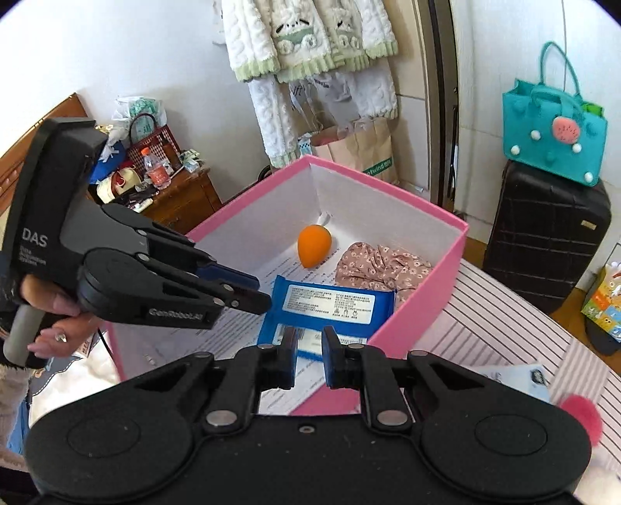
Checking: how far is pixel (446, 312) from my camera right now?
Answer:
about 27.5 cm
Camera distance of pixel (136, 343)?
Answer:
about 26.0 cm
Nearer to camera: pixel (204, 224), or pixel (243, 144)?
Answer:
pixel (204, 224)
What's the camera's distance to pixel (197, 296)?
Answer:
about 15.5 cm
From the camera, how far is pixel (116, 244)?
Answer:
about 14.4 cm
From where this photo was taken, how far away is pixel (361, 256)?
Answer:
about 30.6 cm
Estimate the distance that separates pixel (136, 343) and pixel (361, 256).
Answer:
about 25.9 cm
